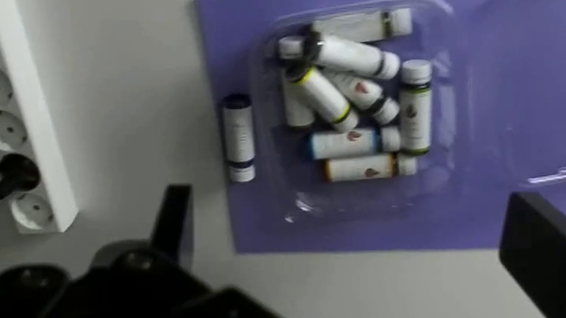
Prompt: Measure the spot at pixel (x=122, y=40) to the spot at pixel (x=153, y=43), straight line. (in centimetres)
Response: 2.8 centimetres

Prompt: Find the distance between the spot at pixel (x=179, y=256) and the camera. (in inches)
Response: 5.0 inches

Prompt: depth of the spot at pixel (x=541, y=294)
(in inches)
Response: 5.8 inches

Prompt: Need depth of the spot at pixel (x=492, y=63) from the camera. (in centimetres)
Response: 48.4 centimetres

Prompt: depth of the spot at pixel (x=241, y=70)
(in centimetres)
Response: 49.9 centimetres

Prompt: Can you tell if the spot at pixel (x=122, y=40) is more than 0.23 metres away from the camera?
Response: yes

